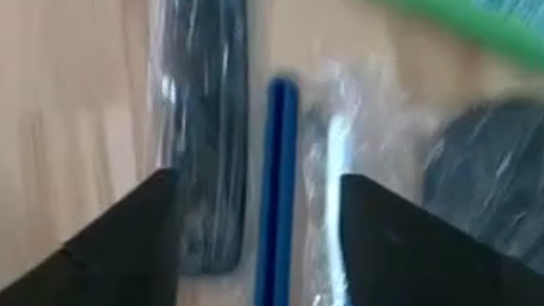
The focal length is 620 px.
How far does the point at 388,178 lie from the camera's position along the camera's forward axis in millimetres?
204

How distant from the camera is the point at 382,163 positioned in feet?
0.671

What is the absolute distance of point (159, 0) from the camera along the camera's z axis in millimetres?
210

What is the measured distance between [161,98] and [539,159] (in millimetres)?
119

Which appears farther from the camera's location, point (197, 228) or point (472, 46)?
point (472, 46)

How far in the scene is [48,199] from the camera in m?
0.193

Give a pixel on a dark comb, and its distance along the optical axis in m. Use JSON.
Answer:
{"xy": [209, 117], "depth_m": 0.202}

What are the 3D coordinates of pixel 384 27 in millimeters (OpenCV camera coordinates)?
(38, -43, 214)

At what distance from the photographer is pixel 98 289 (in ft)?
0.211

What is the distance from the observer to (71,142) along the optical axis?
0.649ft

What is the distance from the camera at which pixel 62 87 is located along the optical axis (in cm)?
20.1

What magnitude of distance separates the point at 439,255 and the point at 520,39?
0.137 meters

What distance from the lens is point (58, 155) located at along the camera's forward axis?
0.196 m

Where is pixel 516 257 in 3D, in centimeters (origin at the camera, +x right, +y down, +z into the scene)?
(6.9, 2.9, 18.9)

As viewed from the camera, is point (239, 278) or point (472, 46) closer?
point (239, 278)

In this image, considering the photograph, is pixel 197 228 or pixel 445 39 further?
pixel 445 39

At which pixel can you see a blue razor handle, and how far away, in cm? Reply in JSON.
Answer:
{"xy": [273, 213], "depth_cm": 19.8}

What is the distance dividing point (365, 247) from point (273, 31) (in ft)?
0.437

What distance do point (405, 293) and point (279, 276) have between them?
117mm
